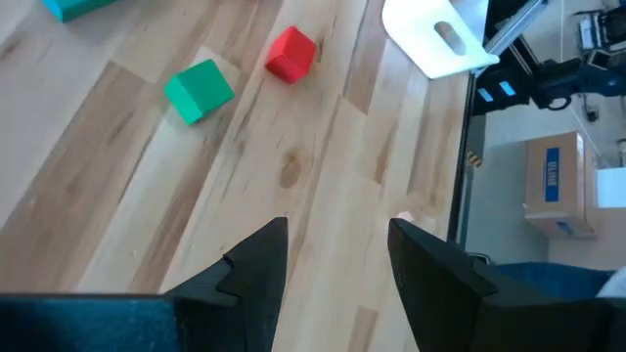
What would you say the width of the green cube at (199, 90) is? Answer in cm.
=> roughly 4.1 centimetres
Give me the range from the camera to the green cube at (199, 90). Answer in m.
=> roughly 0.210 metres
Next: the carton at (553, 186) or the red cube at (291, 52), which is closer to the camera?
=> the red cube
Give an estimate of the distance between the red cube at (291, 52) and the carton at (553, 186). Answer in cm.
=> roughly 327.4 centimetres
